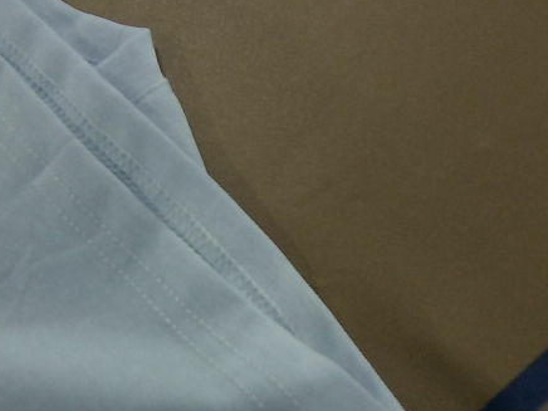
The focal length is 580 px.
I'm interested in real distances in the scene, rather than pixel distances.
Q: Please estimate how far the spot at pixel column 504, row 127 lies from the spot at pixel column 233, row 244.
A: Around 91 millimetres.
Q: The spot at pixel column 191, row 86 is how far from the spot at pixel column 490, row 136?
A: Around 96 millimetres.
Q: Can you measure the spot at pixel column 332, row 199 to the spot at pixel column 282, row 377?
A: Around 55 millimetres.
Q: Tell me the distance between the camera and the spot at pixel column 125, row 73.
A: Around 191 millimetres.
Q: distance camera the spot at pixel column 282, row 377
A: Around 158 millimetres.
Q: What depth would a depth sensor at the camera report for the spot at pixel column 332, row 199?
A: Around 177 millimetres.
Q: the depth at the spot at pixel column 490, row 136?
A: Around 179 millimetres.
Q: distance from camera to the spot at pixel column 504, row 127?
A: Around 180 millimetres.
